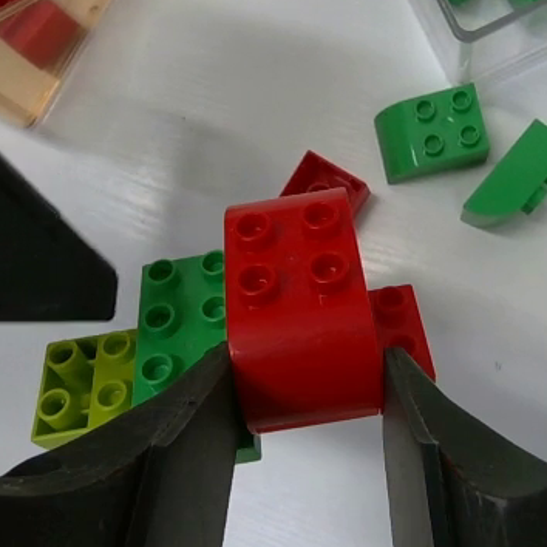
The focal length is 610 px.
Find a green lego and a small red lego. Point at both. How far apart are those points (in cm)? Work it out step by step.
Green lego: at (433, 132), depth ≈ 26.8 cm
Small red lego: at (315, 173), depth ≈ 27.8 cm
Difference in the image plane ≈ 5.5 cm
Depth difference = 27.8 - 26.8 = 1.0 cm
Straight-line distance = √(difference in the image plane² + depth difference²) = √(5.5² + 1.0²) = 5.6 cm
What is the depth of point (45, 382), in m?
0.169
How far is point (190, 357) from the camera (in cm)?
15.9
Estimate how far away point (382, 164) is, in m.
0.290
